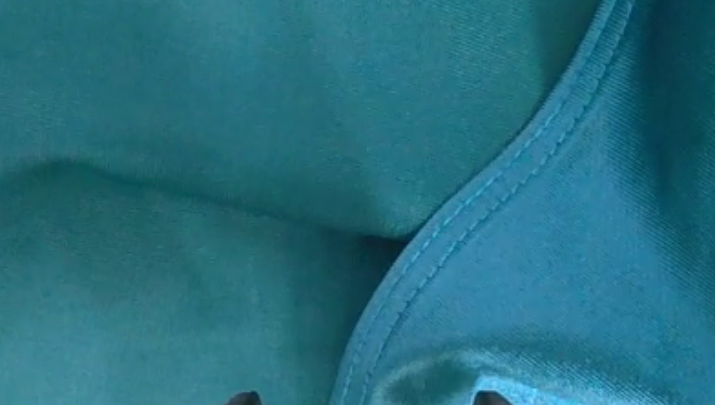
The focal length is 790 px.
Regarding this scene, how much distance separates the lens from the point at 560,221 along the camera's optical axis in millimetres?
156

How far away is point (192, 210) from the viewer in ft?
0.505

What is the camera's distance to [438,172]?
153mm

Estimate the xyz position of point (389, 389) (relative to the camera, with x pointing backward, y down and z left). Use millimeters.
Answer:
(-160, 39, -7)

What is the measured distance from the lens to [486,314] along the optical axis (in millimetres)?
158

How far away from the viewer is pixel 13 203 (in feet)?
0.491

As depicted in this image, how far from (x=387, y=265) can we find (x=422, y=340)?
1.7 cm

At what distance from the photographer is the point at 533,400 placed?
6.39 inches

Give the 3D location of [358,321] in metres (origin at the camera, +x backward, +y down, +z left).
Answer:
(-0.160, 0.024, 0.000)

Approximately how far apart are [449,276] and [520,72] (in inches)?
1.63

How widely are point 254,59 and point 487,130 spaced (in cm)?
4.5

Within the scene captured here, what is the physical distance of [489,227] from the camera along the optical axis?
0.156 meters

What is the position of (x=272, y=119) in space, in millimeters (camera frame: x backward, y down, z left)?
(-148, -15, 15)

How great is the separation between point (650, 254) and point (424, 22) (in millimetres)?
63

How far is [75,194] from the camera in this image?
0.496 feet

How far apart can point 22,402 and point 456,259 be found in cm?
9.3

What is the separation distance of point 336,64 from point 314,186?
2.3cm

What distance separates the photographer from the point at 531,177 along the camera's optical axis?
155 millimetres
